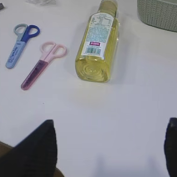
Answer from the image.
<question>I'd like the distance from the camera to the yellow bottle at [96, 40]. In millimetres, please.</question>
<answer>391</answer>
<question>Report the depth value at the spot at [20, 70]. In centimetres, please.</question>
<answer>44.2</answer>
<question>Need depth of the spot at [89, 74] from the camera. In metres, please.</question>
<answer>0.400</answer>
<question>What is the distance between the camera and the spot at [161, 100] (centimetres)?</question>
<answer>38.5</answer>
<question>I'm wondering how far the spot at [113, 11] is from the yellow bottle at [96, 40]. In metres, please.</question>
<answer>0.124</answer>
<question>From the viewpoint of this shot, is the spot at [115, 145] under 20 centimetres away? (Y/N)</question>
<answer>N</answer>
